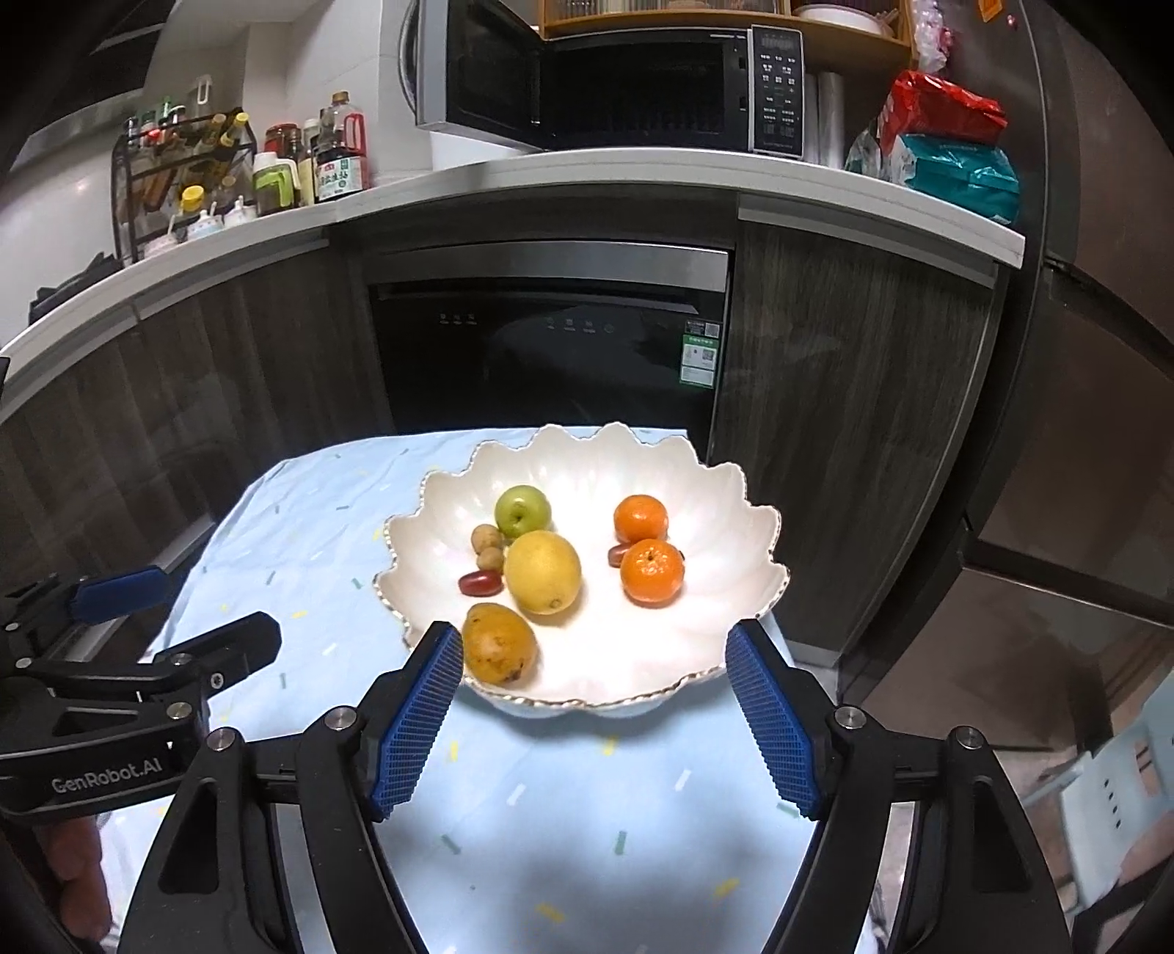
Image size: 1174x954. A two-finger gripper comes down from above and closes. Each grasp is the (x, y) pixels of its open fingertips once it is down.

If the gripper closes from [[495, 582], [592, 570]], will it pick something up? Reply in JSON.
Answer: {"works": true}

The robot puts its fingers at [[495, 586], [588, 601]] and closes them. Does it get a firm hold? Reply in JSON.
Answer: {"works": true}

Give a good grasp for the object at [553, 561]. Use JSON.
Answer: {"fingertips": [[493, 591], [596, 578]]}

